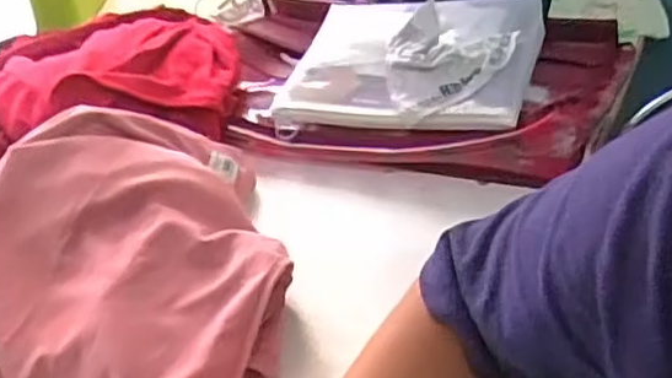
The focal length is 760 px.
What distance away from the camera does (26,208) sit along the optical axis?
551 mm

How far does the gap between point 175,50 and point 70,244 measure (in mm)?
245

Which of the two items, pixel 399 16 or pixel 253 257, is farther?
pixel 399 16

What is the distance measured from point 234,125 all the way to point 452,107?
0.651 feet

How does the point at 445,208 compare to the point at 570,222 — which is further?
the point at 445,208

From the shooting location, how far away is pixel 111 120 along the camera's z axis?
586mm

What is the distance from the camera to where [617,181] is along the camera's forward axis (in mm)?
287

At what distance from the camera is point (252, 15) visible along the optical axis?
925mm

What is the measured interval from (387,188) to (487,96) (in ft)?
0.36

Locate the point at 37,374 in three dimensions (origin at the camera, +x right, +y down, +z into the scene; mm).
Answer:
(-183, 114, 491)

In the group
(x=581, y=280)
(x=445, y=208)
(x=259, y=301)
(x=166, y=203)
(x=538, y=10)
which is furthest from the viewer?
(x=538, y=10)

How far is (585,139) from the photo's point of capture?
0.63 metres

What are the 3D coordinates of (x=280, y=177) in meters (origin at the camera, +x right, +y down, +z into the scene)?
(-0.047, -0.010, 0.662)

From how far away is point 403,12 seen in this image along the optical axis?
72.6 centimetres

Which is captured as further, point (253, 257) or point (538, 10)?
point (538, 10)

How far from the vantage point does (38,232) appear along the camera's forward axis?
1.787 ft

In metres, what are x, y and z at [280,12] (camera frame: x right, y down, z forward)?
(-0.061, -0.197, 0.855)

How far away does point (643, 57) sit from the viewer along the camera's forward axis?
2.629 feet

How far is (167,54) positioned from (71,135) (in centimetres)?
16.0

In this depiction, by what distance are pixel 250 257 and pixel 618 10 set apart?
56.1 cm

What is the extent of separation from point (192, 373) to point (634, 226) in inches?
11.39

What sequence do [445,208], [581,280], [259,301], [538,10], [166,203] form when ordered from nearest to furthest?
[581,280] < [259,301] < [166,203] < [445,208] < [538,10]

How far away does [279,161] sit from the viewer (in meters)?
0.67
